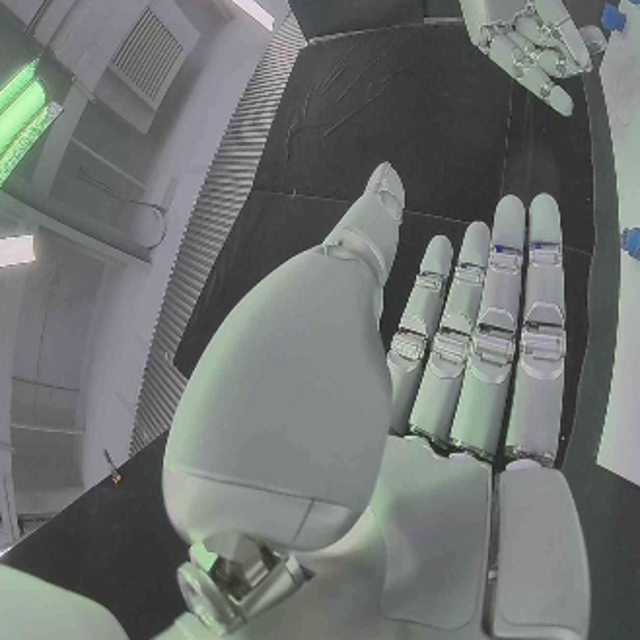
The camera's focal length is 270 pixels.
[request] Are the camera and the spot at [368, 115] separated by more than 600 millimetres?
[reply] yes
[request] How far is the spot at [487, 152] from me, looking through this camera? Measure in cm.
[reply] Approximately 63.9 centimetres.
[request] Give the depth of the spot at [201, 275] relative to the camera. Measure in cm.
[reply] Roughly 135.7 centimetres.
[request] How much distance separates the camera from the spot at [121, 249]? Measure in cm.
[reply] Around 172.7 centimetres.
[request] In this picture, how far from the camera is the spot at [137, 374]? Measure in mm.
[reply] 1618 millimetres from the camera.
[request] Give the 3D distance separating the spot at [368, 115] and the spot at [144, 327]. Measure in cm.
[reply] About 173.9 centimetres, straight-line.
